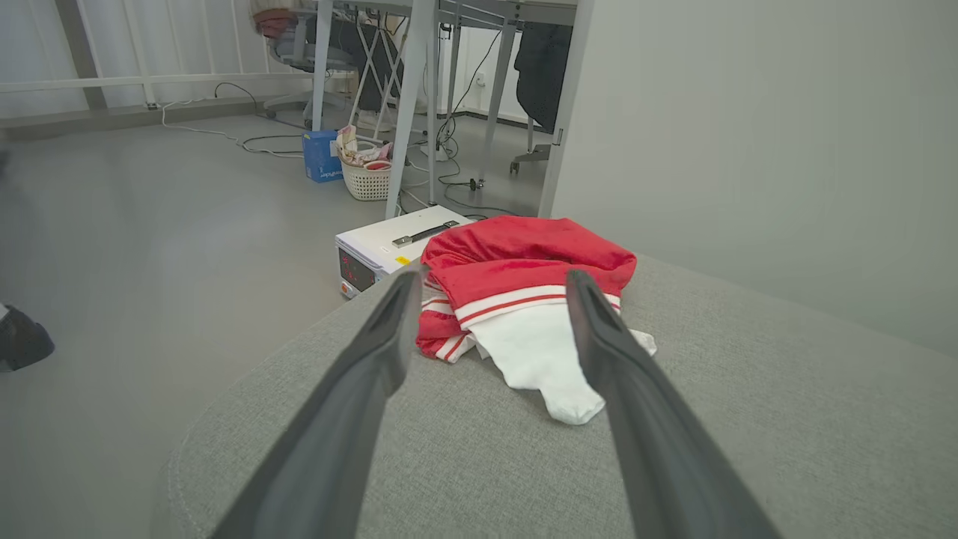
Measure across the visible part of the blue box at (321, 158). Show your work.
Physical size ~ 20.9 cm
Edges: (318, 131), (325, 181)
Apparent size = sqrt((325 - 318)**2 + (181 - 131)**2) = 50 px
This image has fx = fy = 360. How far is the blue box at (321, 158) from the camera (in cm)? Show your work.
Distance = focal length * physical size / apparent size = 360 * 20.9 / 50 = 150.5 cm
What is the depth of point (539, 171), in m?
2.099
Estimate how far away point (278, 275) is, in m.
1.042
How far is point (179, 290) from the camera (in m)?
0.948
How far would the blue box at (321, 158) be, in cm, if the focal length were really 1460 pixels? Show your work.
Distance = focal length * physical size / apparent size = 1460 * 20.9 / 50 = 610.3 cm
